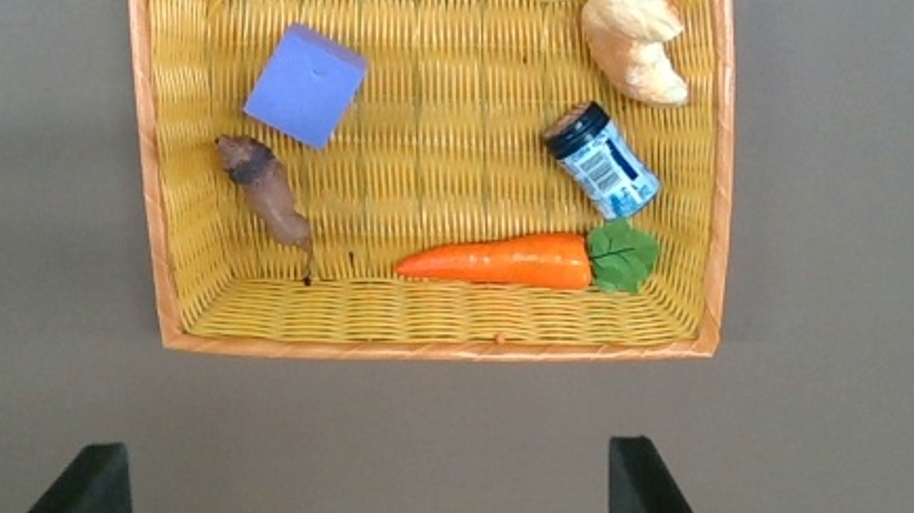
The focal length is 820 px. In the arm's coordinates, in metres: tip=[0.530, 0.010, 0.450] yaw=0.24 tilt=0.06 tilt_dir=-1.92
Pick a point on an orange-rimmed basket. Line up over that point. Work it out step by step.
Orange-rimmed basket: at (152, 152)
Going straight down, the gripper lands at: (424, 138)
Error right in the picture: about -0.179 m
Error up in the picture: about 0.003 m
Picture right, in the arm's axes = (cos(yaw), sin(yaw)) = (cos(0.24), sin(0.24)) = (0.971, 0.238)
Picture up, in the arm's axes = (-sin(yaw), cos(yaw)) = (-0.238, 0.971)
Move = error right * picture right + error up * picture up = -0.179 * (0.971, 0.238) + 0.003 * (-0.238, 0.971) = (-0.175, -0.040) m
New position = tip + move = (0.530, 0.010) + (-0.175, -0.040) = (0.355, -0.030) m
Length of the move = sqrt((-0.175)^2 + (-0.040)^2) = 0.180 m
Lined up already (within 0.02 m)? 0.180 >= 0.02, so no
